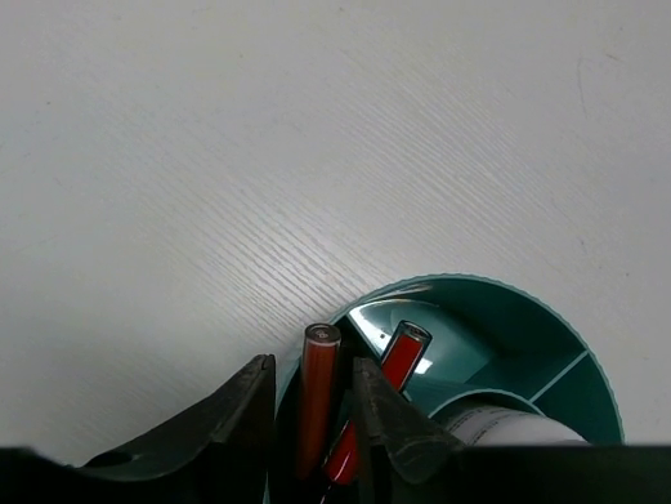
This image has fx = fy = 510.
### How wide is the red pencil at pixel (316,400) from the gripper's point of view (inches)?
0.5

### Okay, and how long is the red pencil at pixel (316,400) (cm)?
6.1

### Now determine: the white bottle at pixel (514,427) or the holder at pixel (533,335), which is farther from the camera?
holder

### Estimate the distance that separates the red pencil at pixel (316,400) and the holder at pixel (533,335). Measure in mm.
108

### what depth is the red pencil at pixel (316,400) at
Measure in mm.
183

